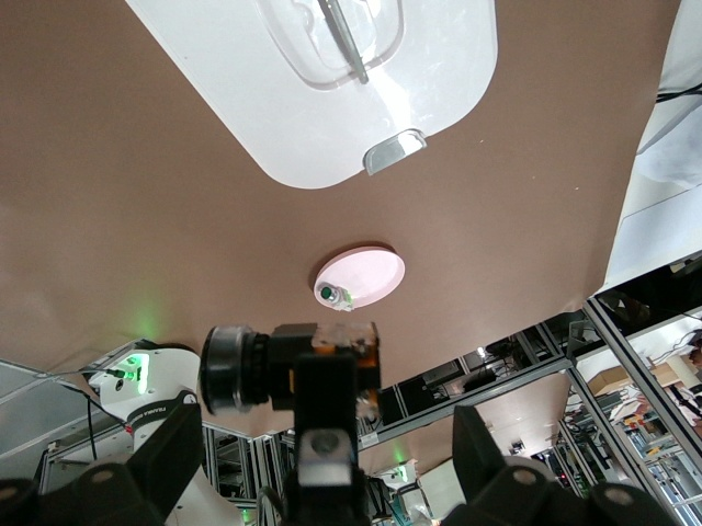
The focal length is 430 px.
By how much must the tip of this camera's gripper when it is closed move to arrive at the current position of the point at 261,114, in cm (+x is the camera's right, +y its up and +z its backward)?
(-6.7, 19.0, -18.9)

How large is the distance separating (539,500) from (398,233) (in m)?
0.688

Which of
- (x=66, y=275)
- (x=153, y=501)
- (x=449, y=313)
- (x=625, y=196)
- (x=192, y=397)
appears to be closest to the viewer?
(x=153, y=501)

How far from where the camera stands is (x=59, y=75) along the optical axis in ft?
1.392

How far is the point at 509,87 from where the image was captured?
1.921ft

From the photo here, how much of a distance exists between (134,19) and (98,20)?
0.032m

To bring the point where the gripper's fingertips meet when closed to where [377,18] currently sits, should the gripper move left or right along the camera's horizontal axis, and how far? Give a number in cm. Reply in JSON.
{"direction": "right", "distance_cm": 2.8}

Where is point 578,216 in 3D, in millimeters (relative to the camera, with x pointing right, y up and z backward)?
(477, 109, -900)

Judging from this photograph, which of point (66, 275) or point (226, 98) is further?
point (66, 275)

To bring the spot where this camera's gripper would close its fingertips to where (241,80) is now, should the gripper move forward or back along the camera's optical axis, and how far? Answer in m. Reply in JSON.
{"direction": "forward", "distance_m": 0.163}

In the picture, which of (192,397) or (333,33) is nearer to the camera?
(333,33)

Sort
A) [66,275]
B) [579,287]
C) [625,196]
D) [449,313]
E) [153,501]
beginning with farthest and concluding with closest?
[579,287] > [449,313] > [625,196] > [66,275] > [153,501]

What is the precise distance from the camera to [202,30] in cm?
29.1

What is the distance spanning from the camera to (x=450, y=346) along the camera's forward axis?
1274mm

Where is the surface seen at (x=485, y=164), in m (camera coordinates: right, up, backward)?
(0.215, 0.169, -0.696)

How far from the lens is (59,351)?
2.513 feet

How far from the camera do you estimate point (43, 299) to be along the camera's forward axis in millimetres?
656

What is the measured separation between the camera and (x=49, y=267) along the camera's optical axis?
0.611 m

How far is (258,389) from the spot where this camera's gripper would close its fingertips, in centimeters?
3.3

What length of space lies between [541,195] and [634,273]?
2.212ft

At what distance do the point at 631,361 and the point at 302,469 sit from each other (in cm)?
128.7

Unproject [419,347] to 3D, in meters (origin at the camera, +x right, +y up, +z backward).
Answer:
(0.184, -0.227, -1.206)

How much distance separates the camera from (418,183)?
2.246 ft

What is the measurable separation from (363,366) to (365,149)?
28.6 cm

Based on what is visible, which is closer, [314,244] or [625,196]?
[314,244]

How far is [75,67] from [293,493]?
470 millimetres

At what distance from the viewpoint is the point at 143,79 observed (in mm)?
448
